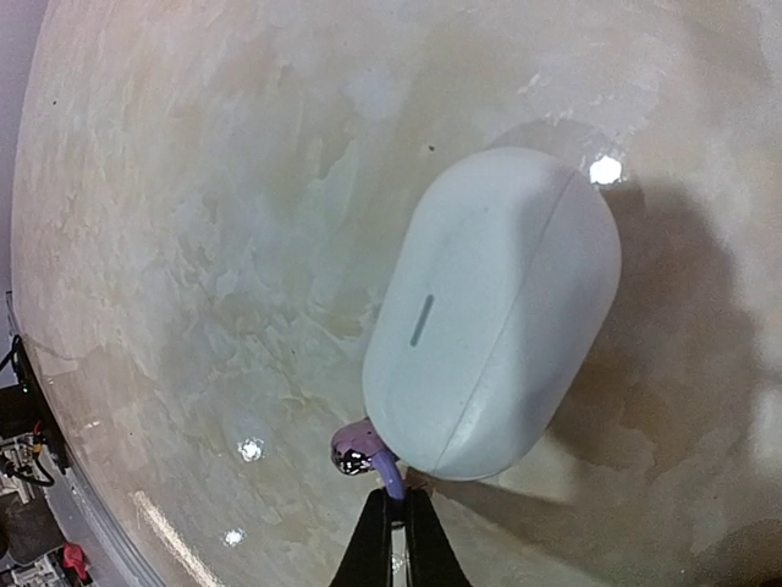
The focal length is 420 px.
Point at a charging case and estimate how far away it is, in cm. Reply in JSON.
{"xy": [501, 294], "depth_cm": 6.3}
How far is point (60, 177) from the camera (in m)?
0.236
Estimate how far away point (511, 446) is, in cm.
6.8
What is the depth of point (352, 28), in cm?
9.7
